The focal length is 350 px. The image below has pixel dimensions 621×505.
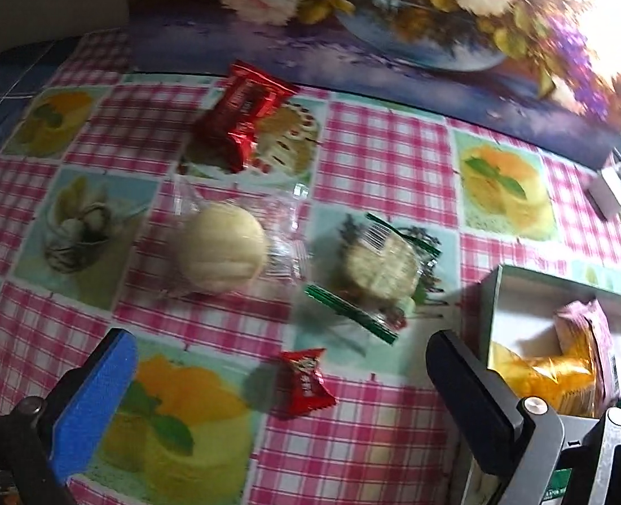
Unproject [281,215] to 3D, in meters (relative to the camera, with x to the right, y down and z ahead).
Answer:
(-0.019, -0.024, 0.228)

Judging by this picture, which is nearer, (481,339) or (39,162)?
(481,339)

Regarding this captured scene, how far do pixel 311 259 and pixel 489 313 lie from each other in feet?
0.438

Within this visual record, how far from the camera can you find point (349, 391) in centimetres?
21.1

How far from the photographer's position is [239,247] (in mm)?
209

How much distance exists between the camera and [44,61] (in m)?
0.350

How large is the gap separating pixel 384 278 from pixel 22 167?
36.9 cm

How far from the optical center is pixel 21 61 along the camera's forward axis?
0.356 metres

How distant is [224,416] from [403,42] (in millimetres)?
344

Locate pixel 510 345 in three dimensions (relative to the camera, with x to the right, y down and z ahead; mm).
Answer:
(154, 72, 227)

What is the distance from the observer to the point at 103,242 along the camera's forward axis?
0.239 m

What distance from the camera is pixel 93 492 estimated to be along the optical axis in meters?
0.159

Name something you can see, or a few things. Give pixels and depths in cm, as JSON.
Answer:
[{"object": "small red candy", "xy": [303, 382], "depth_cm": 19.7}, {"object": "red packet", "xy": [241, 117], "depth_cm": 25.0}]

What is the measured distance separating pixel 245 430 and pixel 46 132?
365 mm

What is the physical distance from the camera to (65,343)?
0.202m

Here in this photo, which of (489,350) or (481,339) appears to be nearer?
(489,350)

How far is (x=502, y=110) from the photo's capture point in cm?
30.6

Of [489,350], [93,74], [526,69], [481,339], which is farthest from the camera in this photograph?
[93,74]
